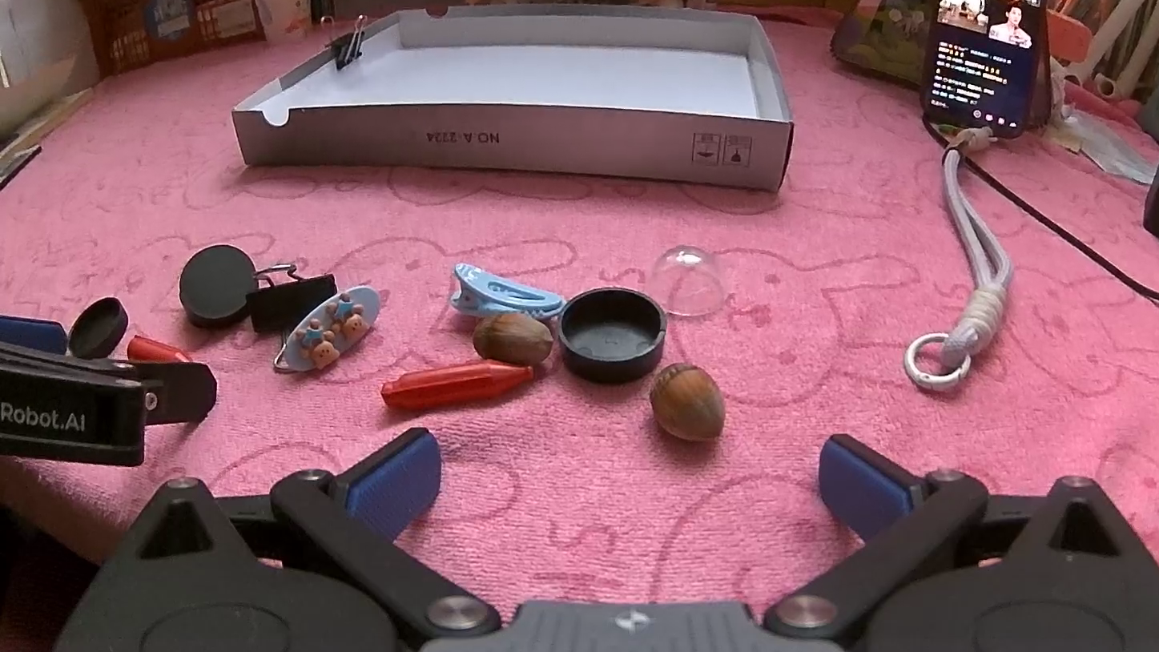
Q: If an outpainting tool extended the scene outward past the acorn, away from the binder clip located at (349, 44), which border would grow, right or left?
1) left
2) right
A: 2
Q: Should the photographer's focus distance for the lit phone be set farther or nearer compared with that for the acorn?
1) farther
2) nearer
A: 1
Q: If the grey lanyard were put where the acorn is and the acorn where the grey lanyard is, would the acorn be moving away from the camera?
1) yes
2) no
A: 1
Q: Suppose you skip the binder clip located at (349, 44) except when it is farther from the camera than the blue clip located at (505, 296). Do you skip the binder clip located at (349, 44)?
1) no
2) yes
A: 1
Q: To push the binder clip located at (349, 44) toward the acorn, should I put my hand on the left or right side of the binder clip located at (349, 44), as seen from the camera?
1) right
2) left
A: 2
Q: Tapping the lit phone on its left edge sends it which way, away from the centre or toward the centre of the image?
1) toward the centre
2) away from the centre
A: 2
